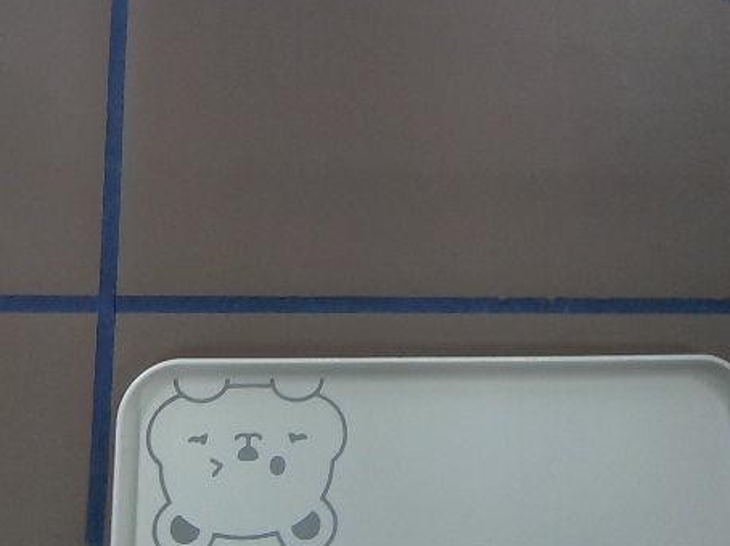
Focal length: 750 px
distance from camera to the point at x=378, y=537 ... 17 inches
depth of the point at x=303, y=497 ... 17 inches
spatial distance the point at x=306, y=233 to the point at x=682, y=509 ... 11 inches
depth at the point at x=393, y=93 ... 18 inches
